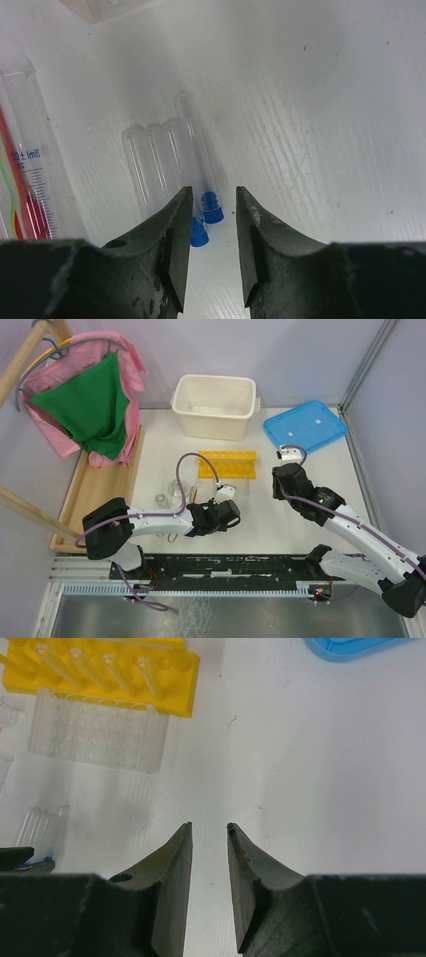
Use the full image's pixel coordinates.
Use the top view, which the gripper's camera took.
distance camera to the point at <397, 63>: 164 mm
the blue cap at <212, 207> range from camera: 170 mm
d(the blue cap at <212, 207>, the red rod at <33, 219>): 118 mm
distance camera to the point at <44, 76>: 157 mm
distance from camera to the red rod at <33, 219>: 169 mm
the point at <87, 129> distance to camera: 164 mm
